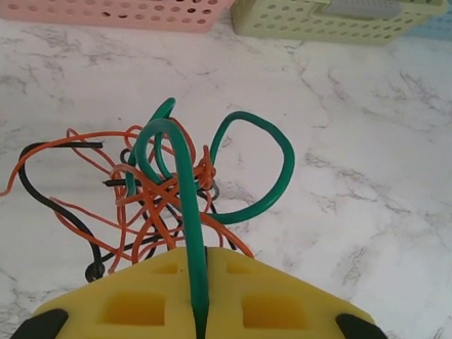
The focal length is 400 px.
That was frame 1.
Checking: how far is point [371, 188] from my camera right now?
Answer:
41.0 centimeters
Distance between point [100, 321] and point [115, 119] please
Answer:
28.7 centimeters
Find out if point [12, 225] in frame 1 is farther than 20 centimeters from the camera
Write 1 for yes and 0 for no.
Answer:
1
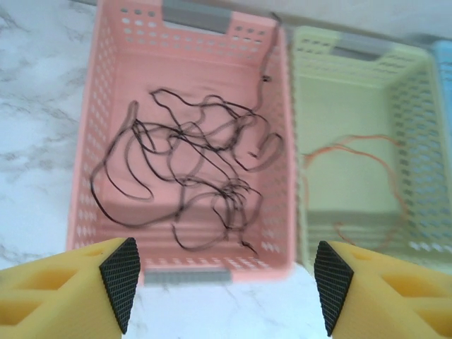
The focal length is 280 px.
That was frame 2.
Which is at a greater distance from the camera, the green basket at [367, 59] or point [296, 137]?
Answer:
The green basket at [367, 59]
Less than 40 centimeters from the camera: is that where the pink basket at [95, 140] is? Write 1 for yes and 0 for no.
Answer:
1
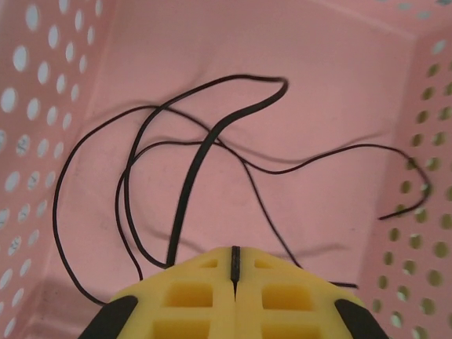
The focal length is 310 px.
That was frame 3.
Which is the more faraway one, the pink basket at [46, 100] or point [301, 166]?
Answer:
Point [301, 166]
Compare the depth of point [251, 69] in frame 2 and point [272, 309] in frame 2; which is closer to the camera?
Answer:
Point [272, 309] in frame 2
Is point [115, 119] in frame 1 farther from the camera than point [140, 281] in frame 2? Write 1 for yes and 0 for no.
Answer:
1
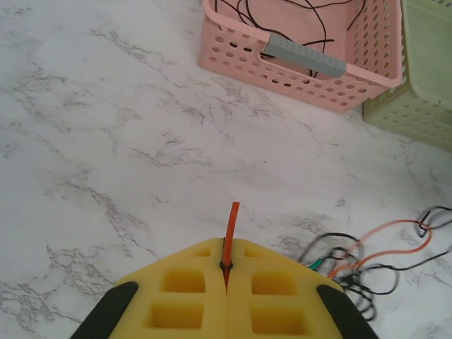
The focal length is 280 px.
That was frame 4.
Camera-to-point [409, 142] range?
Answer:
36.3 centimeters
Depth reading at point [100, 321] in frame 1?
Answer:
6.5 centimeters
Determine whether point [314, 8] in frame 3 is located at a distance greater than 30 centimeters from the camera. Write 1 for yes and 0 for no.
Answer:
0
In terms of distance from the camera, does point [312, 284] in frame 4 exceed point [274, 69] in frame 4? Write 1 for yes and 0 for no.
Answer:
0
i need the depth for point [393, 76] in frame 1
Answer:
46.8 centimeters
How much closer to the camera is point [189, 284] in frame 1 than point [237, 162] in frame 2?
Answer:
28.8 centimeters
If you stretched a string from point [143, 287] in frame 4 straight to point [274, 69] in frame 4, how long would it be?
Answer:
27.1 centimeters
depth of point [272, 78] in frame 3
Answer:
18.8 centimeters
